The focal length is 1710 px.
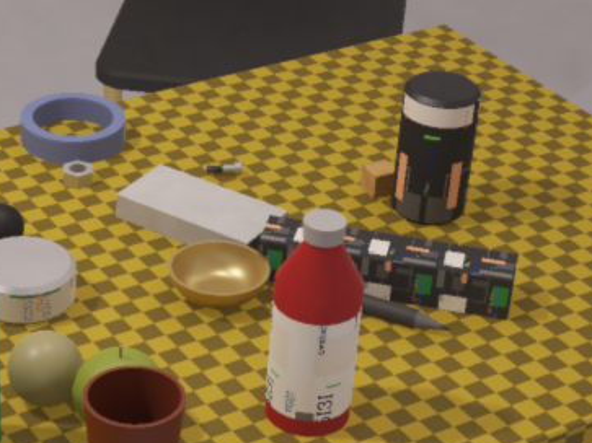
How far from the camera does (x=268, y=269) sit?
4.556ft

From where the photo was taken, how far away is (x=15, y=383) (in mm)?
1231

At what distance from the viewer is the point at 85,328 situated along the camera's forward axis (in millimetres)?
1347

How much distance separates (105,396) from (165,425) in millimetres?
63

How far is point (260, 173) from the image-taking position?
1580 mm

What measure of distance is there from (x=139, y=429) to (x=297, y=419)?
0.198 m

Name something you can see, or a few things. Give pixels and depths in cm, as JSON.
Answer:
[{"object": "can", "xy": [28, 277], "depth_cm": 134.0}]

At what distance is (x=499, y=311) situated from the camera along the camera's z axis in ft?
4.580

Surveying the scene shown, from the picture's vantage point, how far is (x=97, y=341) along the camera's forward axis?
1333 mm

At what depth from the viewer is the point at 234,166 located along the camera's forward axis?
1.568 meters

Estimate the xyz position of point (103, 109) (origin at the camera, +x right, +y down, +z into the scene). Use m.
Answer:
(-0.183, -0.106, 1.627)

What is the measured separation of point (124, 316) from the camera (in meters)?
1.365

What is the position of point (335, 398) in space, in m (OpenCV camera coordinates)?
(0.028, 0.128, 1.237)
